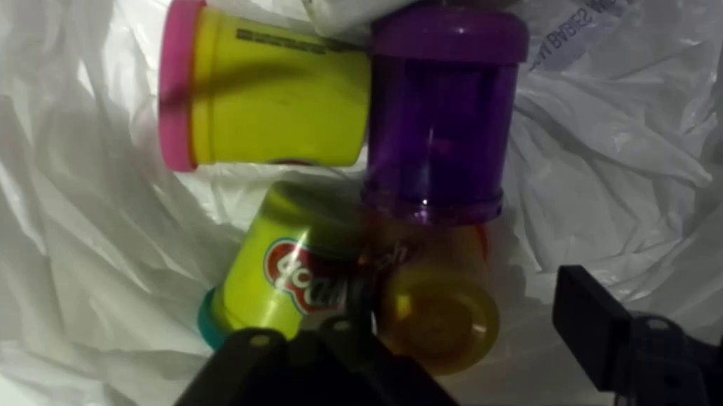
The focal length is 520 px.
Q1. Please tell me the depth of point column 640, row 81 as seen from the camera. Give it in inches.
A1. 6.6 in

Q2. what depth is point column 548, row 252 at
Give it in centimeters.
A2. 19.0 cm

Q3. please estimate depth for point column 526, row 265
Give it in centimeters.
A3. 19.2 cm

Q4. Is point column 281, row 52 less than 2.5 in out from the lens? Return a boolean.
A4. False

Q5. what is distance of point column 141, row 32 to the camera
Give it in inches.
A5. 6.5 in

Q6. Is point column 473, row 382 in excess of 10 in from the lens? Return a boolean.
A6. False

